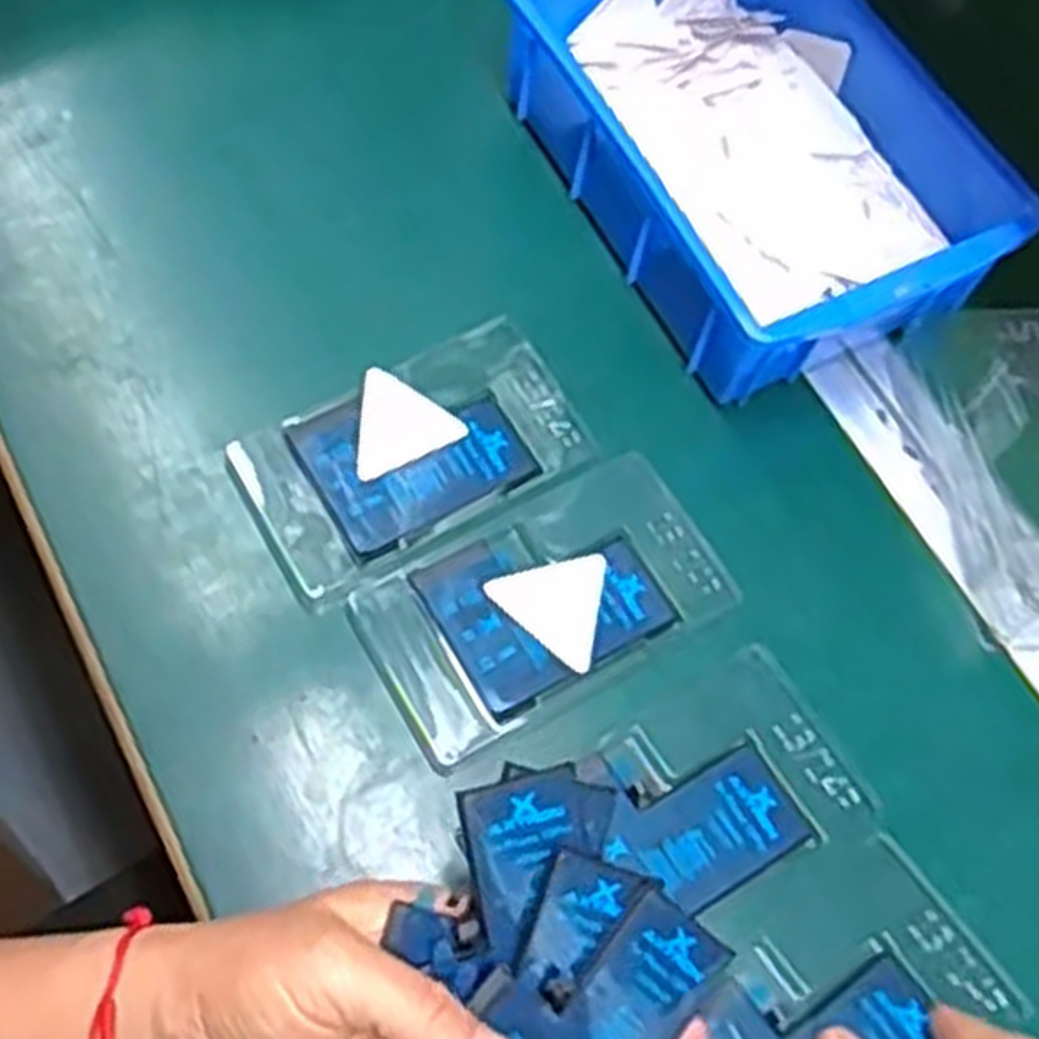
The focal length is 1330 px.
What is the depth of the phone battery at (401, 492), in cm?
50.8
